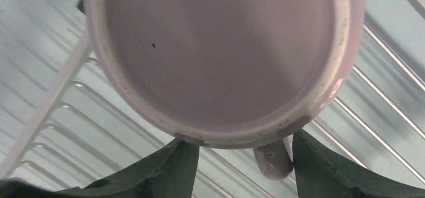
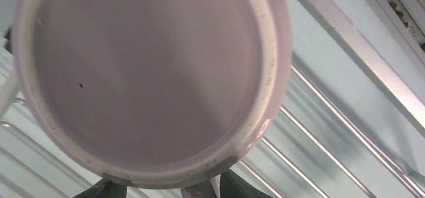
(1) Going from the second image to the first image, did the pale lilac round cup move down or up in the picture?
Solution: Up.
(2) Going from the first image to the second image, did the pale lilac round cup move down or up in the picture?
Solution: Down.
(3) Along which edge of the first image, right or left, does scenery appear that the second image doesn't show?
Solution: Left.
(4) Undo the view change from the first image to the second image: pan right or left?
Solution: Left.
